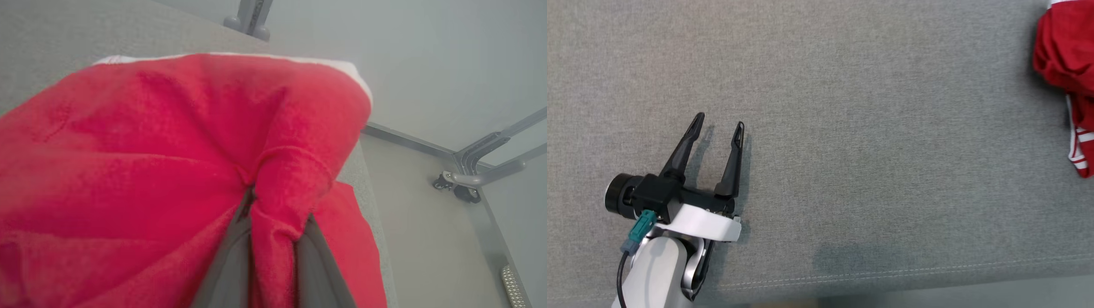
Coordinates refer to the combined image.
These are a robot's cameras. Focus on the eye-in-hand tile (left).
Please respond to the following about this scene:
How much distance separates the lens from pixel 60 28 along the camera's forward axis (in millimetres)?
213

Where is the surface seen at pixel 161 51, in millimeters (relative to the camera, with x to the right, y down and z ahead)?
(-119, -109, 248)

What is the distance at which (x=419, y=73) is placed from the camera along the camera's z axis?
2.028 feet

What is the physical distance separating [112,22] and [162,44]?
2.26 inches

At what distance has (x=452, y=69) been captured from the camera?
59.9 cm

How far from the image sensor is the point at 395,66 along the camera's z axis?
613 mm

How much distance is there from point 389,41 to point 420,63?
4.32 inches

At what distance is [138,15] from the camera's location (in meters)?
0.273

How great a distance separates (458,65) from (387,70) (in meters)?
0.173

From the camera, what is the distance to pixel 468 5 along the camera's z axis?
1.593ft

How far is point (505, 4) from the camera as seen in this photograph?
47.1 centimetres

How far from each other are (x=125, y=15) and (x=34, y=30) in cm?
9.3

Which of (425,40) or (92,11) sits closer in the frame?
(92,11)

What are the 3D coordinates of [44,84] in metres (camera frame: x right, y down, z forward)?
(-0.175, -0.053, 0.171)

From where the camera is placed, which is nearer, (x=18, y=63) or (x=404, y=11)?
(x=18, y=63)

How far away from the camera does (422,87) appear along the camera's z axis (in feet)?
2.134

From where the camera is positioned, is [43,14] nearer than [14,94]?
No
